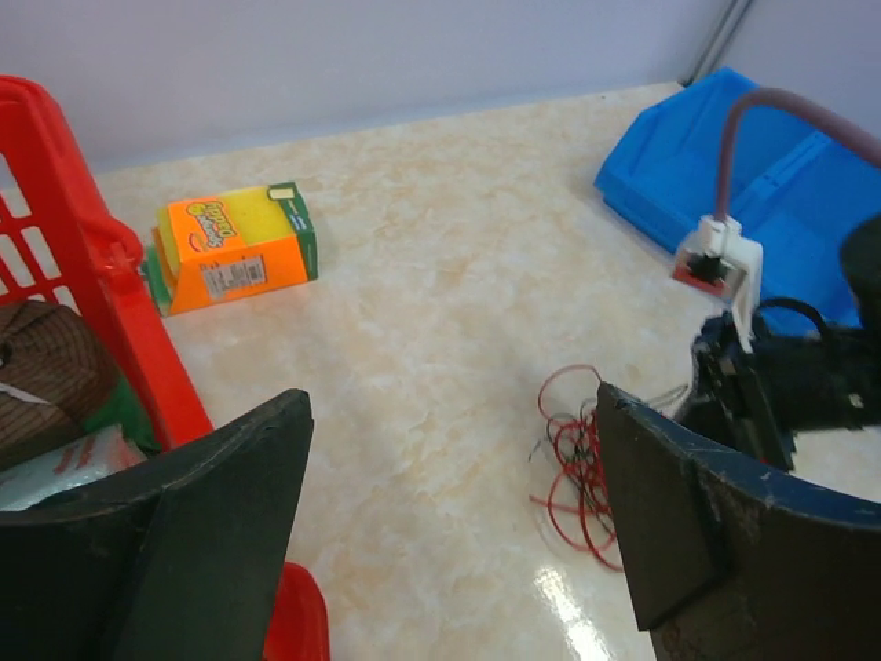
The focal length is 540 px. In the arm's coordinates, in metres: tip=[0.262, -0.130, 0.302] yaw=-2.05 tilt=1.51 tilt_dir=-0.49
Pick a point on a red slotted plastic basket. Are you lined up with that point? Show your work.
Red slotted plastic basket: pixel (97, 251)
Spot straight below the gripper: (392, 599)
Gap right in the picture ≈ -0.144 m
Gap up in the picture ≈ 0.085 m
Picture right, in the arm's axes = (cos(yaw), sin(yaw)) = (cos(-2.05), sin(-2.05)) = (-0.461, -0.887)
Picture up, in the arm's axes = (-sin(yaw), cos(yaw)) = (0.887, -0.461)
Move = gap right · picture right + gap up · picture up = -0.144 · (-0.461, -0.887) + 0.085 · (0.887, -0.461) = (0.142, 0.089) m
New position = tip + move = (0.262, -0.130) + (0.142, 0.089) = (0.404, -0.041) m
Length of the move = √(0.142² + 0.089²) = 0.168 m
Lined up (within 0.02 m)? 0.168 ≥ 0.02, so no
